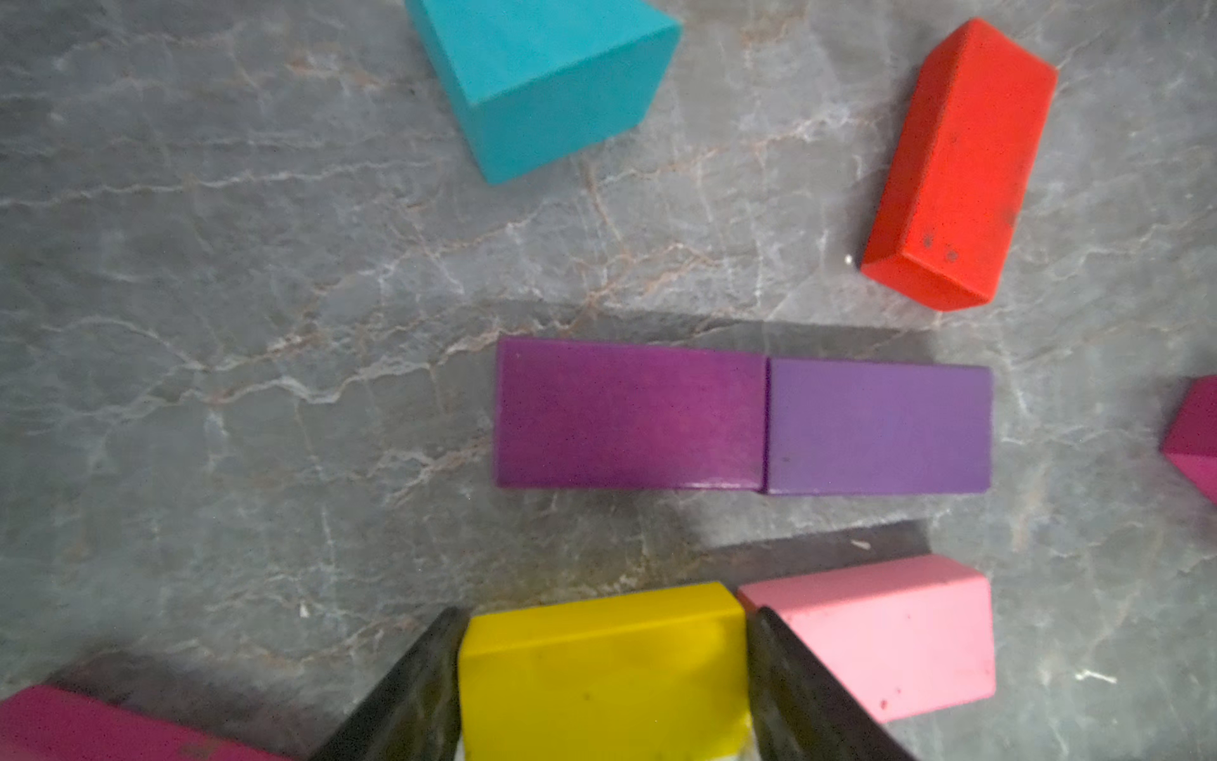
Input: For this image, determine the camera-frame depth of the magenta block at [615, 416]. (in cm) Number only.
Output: 9
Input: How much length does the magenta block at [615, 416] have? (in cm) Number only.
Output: 6
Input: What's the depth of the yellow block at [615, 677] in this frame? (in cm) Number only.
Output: 9
